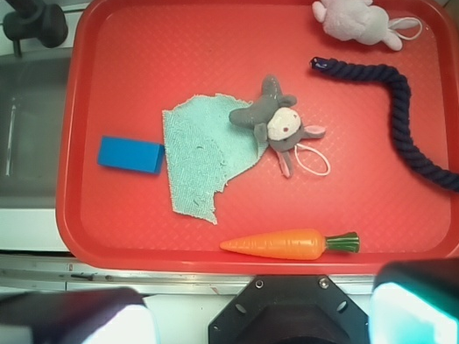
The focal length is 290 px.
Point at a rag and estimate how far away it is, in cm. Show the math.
Position in the image: (206, 153)
Opposite edges: (167, 163), (262, 154)
Span in pixels = sqrt((262 - 167)**2 + (163 - 154)**2) = 95 px
Actual span ~ 9.2 cm
Depth = focal length * actual span / span in pixels = 290 * 9.2 / 95 = 28.1 cm
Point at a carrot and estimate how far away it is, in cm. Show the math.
Position in the image: (289, 244)
Opposite edges: (220, 245), (359, 245)
Span in pixels = 359 - 220 = 139 px
Actual span ~ 12.5 cm
Depth = focal length * actual span / span in pixels = 290 * 12.5 / 139 = 26.1 cm
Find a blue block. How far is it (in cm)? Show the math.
Position in the image: (130, 154)
Opposite edges: (98, 150), (162, 159)
Span in pixels = sqrt((162 - 98)**2 + (159 - 150)**2) = 65 px
Actual span ~ 6.4 cm
Depth = focal length * actual span / span in pixels = 290 * 6.4 / 65 = 28.6 cm
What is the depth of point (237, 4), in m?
0.294
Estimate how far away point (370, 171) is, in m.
0.277
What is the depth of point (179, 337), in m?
0.268
